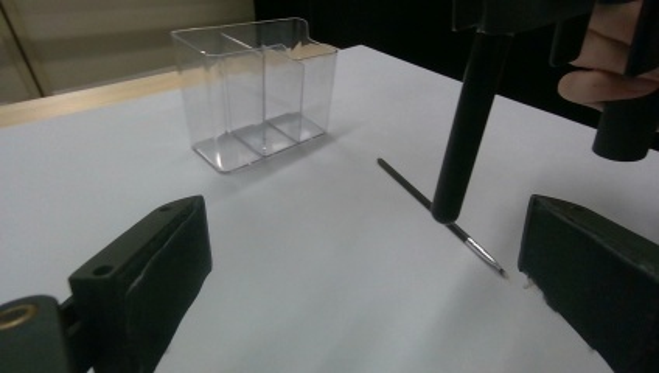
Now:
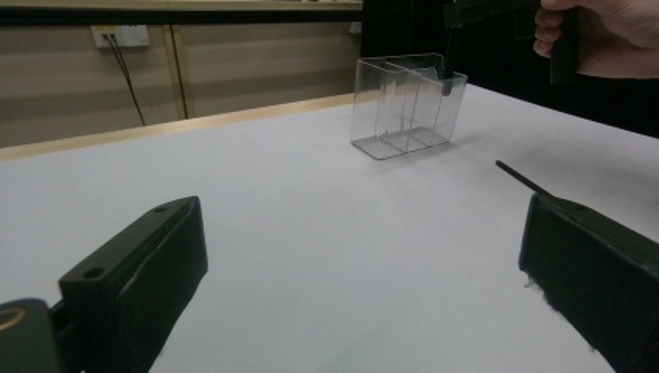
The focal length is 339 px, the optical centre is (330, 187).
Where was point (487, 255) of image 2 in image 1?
[349, 329]
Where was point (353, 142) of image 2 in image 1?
[195, 145]
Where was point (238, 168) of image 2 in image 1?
out of view
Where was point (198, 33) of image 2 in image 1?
out of view
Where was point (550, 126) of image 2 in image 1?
[444, 100]
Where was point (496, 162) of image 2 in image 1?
[379, 162]
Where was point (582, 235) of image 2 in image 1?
on the gripper
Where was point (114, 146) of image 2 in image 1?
out of view
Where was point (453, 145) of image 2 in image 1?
[329, 137]
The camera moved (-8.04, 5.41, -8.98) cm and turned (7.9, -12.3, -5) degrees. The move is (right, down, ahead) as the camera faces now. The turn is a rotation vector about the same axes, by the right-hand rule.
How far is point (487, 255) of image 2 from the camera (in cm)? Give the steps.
In image 1: (349, 329)
Lens distortion: small
Without the rotation = (349, 329) rotated by (-7.9, 12.3, 5) degrees = (412, 398)
Parallax in y = 398 - 255 = 143 px
Pixels from centre = 398 - 187 = 211 px
Depth = (focal length * move down - pixels from centre * move ahead) / parallax = (339 * 5.41 - 211 * (-8.98)) / 143 = (1833.99 - (-1894.78)) / 143 = 3728.77 / 143 = 26.1 cm
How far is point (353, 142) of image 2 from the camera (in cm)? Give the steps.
In image 1: (195, 145)
Lens distortion: small
Without the rotation = (195, 145) rotated by (-7.9, 12.3, 5) degrees = (276, 185)
Parallax in x = 276 - 353 = -77 px
Pixels from centre = 276 - 330 = -54 px
Depth = (focal length * move right - pixels from centre * move ahead) / parallax = (339 * (-8.04) - (-54) * (-8.98)) / (-77) = (-2725.56 - 484.92) / (-77) = -3210.48 / (-77) = 41.7 cm
